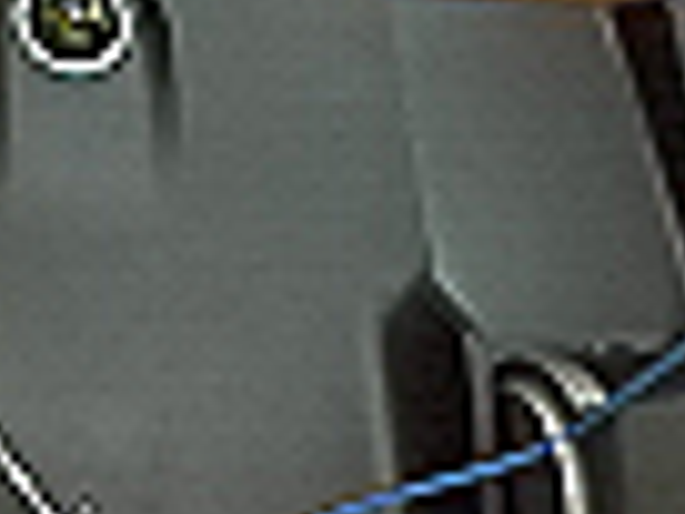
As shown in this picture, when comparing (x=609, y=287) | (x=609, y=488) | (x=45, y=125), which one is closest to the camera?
(x=609, y=488)

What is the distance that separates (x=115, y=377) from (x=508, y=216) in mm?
248

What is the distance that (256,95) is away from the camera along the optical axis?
0.48 metres

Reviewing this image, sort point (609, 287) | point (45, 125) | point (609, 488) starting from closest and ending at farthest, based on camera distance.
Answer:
point (609, 488) → point (45, 125) → point (609, 287)

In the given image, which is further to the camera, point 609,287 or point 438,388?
point 609,287

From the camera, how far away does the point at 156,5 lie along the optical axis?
479 mm

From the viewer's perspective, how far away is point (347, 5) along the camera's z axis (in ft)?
1.68

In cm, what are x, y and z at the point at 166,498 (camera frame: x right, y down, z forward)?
(-7.9, 10.8, 40.0)

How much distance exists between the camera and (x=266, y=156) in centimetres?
47.2

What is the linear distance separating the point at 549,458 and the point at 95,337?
21.0 centimetres

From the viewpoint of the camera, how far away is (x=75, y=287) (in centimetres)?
42.4

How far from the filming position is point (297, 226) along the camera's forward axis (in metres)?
0.46

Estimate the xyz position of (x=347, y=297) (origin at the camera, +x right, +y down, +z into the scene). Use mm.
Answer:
(2, 21, 455)

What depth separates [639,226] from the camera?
568mm

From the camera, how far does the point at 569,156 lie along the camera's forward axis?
571 millimetres

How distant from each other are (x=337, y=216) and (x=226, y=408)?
11.5 centimetres

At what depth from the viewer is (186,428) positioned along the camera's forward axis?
16.28 inches

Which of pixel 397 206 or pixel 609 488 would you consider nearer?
pixel 609 488

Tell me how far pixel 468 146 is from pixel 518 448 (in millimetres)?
212

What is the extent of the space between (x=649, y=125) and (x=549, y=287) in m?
0.14

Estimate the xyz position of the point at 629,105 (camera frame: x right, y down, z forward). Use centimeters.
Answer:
(18.5, -9.6, 60.3)

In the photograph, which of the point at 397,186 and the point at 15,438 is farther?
the point at 397,186

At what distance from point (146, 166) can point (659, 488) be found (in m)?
0.28
